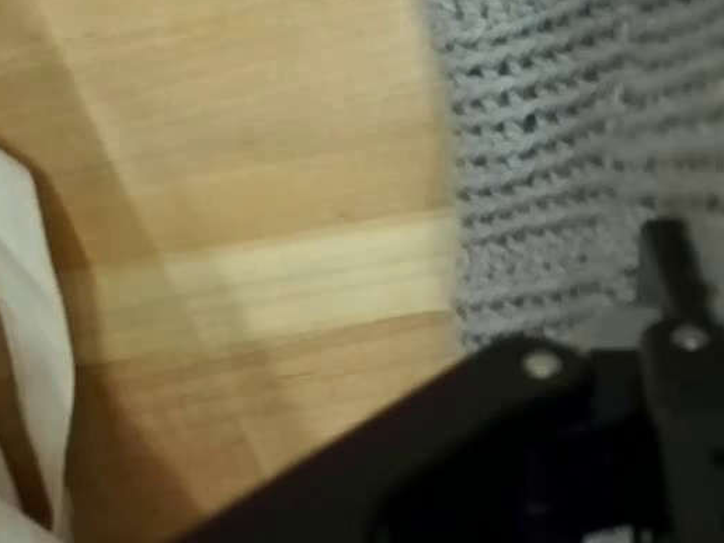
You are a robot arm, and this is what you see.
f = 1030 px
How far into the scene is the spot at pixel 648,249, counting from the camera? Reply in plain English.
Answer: About 15.3 cm.
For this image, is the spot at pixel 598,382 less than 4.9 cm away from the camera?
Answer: nope
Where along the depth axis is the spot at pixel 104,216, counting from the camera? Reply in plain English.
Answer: About 27.9 cm.
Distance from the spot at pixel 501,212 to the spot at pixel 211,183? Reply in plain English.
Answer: They're about 7.6 cm apart.
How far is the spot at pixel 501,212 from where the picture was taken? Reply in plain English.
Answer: 24.4 cm, roughly.
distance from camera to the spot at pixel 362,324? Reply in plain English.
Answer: It's 27.7 cm away.
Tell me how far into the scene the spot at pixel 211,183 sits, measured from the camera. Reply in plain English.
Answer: About 27.1 cm.
